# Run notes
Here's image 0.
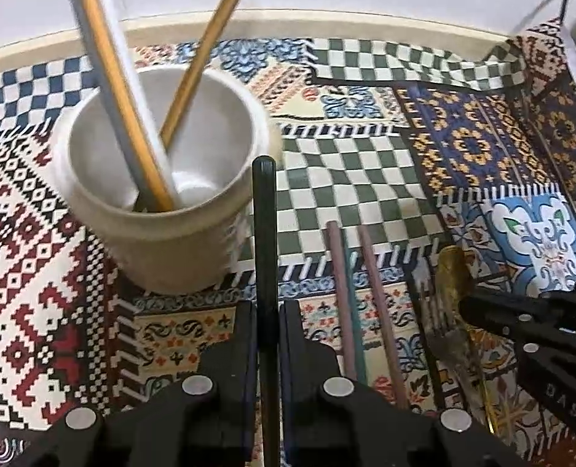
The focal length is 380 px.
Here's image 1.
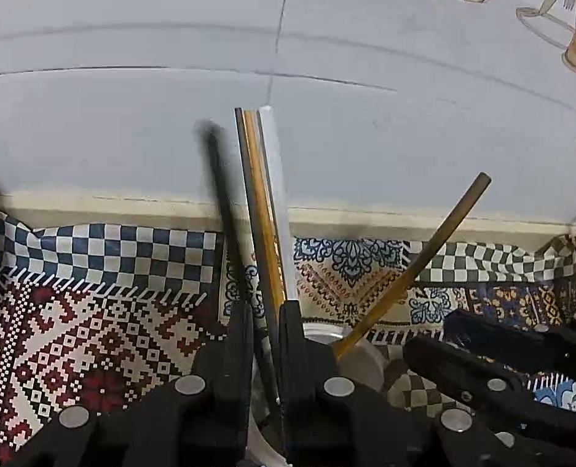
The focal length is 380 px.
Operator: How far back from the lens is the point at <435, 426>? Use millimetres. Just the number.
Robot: 67
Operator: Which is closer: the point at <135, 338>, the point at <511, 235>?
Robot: point at <135, 338>
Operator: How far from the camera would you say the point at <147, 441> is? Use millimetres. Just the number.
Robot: 61
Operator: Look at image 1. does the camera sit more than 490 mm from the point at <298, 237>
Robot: No.
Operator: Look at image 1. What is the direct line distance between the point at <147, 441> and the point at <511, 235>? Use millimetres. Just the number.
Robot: 428
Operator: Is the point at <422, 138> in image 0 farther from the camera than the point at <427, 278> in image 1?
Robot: No.
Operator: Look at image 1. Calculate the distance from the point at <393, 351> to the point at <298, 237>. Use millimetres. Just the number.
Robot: 132
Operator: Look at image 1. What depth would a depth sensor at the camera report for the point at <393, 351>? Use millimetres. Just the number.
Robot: 309
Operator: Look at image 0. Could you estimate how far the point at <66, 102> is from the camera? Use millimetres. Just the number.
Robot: 247
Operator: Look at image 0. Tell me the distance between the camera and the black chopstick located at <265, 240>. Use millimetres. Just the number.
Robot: 101
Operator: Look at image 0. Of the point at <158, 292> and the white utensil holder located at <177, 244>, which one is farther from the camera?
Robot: point at <158, 292>
